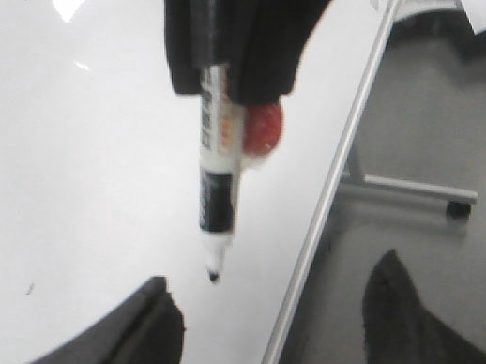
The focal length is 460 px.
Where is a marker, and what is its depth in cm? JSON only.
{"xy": [221, 119], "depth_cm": 14.0}
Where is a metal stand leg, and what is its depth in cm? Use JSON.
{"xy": [460, 199], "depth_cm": 120.7}
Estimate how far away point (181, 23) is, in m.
0.125
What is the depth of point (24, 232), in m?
0.321
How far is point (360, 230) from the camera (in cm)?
132.4
